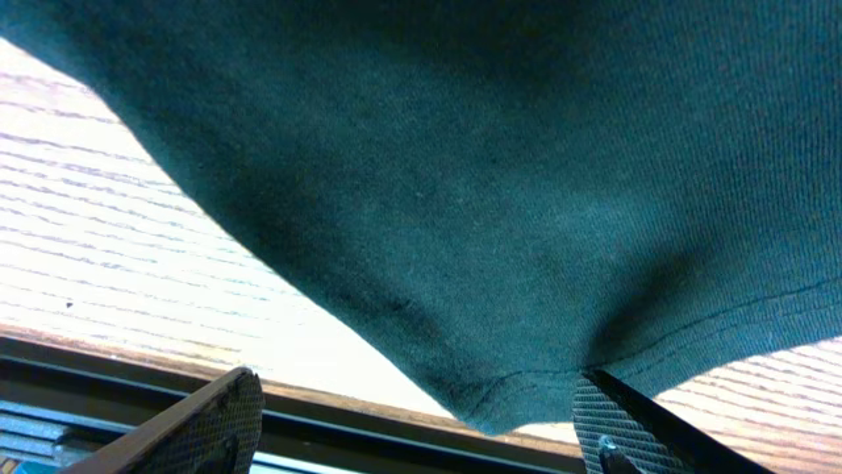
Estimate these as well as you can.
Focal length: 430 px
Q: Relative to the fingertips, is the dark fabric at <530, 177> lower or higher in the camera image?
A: Higher.
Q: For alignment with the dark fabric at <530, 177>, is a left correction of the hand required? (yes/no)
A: No.
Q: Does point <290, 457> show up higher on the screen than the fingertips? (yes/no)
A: No.
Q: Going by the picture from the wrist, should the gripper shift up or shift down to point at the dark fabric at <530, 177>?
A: Up.
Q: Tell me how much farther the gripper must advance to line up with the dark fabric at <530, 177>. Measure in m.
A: ~0.005 meters.
